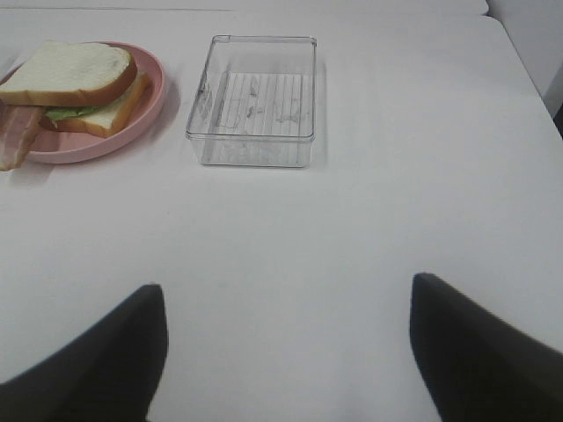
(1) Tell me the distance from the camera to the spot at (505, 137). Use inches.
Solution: Seen from the camera, the spot at (505, 137) lies at a depth of 19.8 inches.
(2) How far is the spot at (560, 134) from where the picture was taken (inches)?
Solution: The spot at (560, 134) is at a depth of 20.9 inches.
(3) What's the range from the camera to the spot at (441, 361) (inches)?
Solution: Along the camera's viewing axis, the spot at (441, 361) is 4.0 inches out.
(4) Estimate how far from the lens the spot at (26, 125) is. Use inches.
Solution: Measured from the camera, the spot at (26, 125) is 19.1 inches away.
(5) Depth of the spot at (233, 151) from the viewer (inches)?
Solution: The range from the camera to the spot at (233, 151) is 18.3 inches.
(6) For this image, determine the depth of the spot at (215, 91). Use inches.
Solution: The spot at (215, 91) appears at a camera distance of 22.3 inches.
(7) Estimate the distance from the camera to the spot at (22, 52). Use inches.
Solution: Relative to the camera, the spot at (22, 52) sits at a depth of 25.0 inches.
